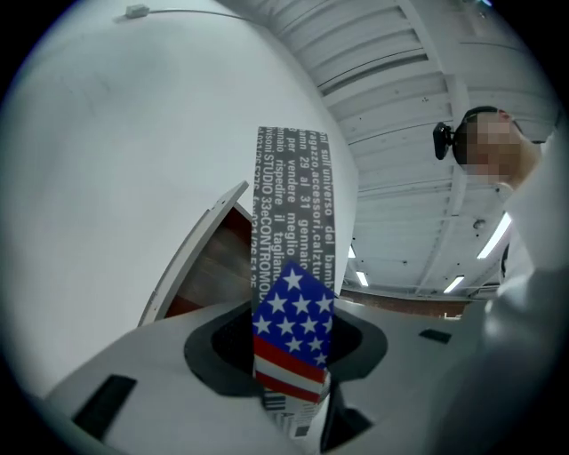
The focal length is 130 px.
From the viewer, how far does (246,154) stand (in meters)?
0.410

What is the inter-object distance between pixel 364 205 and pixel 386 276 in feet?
10.274

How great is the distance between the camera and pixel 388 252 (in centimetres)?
268.8

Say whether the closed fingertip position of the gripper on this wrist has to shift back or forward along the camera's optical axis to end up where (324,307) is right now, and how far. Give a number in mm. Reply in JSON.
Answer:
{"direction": "back", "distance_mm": 34}

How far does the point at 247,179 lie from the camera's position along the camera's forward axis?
0.410 metres

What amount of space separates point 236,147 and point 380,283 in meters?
5.689

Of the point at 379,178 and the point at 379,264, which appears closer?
the point at 379,178

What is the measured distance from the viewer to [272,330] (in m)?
0.072

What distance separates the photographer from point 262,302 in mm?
76

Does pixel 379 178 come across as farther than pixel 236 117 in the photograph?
Yes

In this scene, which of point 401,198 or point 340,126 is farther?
point 401,198

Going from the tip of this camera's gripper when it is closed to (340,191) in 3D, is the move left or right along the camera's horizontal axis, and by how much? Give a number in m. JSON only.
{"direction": "right", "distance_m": 0.431}

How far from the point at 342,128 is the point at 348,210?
1055 millimetres

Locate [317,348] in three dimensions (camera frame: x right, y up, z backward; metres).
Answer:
(0.023, -0.082, -0.070)

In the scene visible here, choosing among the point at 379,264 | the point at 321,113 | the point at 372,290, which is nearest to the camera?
the point at 321,113

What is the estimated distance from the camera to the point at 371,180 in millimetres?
1685

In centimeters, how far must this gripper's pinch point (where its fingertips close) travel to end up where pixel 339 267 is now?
91.4

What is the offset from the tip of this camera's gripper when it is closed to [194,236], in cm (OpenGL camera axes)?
(-16.9, 3.6, -10.4)

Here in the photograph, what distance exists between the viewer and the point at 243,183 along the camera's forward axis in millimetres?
239

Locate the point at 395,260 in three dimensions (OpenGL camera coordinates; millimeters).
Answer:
(2810, -850, -2783)

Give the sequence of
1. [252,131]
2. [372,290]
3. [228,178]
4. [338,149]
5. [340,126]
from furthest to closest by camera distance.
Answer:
[372,290] > [340,126] > [338,149] > [252,131] > [228,178]

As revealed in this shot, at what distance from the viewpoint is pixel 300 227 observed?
0.086 metres

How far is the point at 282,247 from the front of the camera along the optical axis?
83mm

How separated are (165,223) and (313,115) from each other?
43.71 inches

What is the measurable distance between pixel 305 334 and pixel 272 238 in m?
0.066

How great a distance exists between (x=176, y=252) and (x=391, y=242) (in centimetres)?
330.2

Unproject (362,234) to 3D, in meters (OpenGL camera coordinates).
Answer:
(1.671, -0.146, -2.636)
